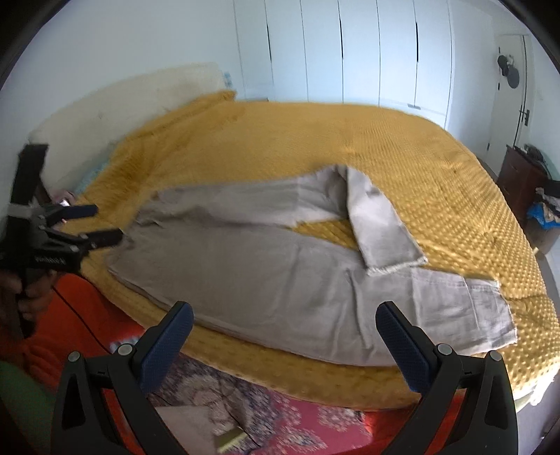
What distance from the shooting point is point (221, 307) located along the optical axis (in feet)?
1.08

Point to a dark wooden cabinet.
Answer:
[518, 182]

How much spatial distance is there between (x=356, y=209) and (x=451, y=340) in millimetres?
280

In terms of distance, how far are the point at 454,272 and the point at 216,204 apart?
0.55 metres

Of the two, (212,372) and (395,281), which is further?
(212,372)

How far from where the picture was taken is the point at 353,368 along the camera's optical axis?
0.24 m

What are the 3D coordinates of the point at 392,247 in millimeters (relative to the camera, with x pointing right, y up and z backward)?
(208, -16, -364)

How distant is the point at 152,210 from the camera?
580 mm

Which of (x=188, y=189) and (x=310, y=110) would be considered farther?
(x=310, y=110)

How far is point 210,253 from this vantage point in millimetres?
425

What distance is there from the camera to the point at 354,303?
30.1 cm

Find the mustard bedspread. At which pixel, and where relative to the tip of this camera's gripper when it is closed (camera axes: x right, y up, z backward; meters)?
[403, 147], offset (0.505, 0.417, -0.604)

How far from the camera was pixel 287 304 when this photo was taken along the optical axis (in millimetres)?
317

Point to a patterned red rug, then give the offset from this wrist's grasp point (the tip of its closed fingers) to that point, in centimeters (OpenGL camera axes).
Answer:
(298, 420), offset (5.5, -55.3, -38.8)

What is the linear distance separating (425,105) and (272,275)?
8.020 feet

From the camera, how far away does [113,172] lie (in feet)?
2.31

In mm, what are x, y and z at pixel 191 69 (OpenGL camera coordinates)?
(-668, 1275, -1143)

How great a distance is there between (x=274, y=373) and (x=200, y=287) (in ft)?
0.66

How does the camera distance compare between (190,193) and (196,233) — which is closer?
(196,233)

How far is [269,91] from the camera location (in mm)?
2058
